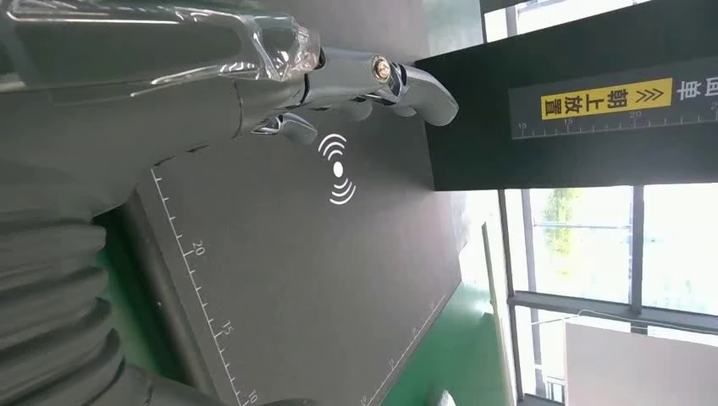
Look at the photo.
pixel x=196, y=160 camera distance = 18.3 centimetres
